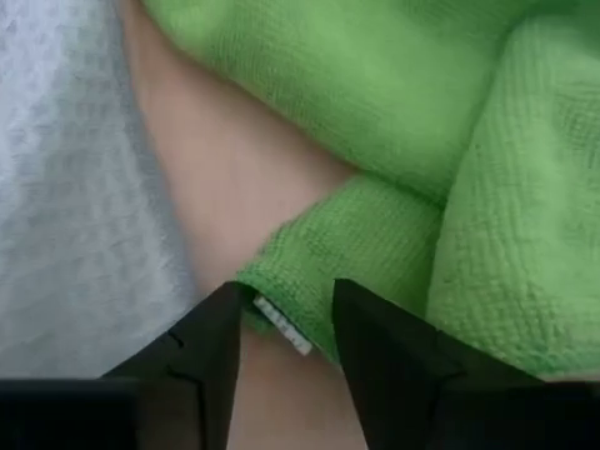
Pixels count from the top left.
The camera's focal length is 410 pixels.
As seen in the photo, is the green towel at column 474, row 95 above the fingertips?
Yes.
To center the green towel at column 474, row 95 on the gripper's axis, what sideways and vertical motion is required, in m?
Go 0.055 m to the right and 0.050 m up.
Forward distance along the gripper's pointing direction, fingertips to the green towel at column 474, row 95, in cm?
The green towel at column 474, row 95: 2.7 cm.
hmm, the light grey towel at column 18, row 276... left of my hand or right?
Left, as far as I can tell.
